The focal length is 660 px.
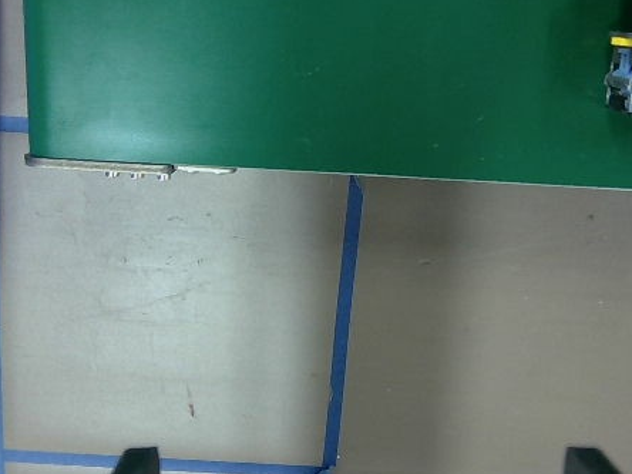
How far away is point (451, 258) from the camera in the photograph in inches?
17.77

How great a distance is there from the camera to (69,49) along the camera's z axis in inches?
13.52

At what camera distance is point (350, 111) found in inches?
14.02

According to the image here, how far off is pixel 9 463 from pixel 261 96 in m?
0.333

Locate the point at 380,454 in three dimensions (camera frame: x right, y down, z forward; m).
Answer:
(0.047, 0.160, 0.488)

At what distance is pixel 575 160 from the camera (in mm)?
366

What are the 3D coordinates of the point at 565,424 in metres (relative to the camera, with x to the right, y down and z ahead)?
(0.183, 0.137, 0.486)

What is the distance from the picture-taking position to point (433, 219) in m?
0.444

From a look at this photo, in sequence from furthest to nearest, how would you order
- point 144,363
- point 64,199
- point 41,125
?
point 144,363
point 64,199
point 41,125

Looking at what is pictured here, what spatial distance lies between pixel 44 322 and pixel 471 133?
310 mm

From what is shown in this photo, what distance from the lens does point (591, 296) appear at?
0.461 m

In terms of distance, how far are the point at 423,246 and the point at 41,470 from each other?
31.9 centimetres

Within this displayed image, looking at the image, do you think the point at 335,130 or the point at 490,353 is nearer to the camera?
the point at 335,130

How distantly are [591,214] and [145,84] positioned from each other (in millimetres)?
300

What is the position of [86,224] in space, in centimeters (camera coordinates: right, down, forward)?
(-15.2, -0.9, 43.8)

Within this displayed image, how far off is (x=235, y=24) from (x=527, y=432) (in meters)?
0.352

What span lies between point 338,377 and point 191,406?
0.350 ft

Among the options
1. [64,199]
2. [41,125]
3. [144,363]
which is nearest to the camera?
[41,125]

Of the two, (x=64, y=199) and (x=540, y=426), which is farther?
(x=540, y=426)

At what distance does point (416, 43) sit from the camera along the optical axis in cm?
34.9

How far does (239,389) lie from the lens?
47.2 cm

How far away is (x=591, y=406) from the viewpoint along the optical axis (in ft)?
1.584
